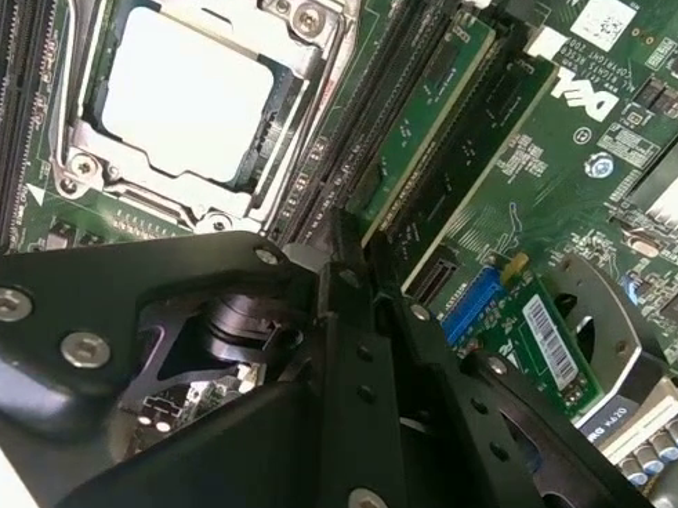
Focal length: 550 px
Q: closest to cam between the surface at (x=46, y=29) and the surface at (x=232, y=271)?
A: the surface at (x=232, y=271)
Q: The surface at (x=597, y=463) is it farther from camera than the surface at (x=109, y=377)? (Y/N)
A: Y
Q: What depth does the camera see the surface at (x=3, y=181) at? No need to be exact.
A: approx. 18 cm
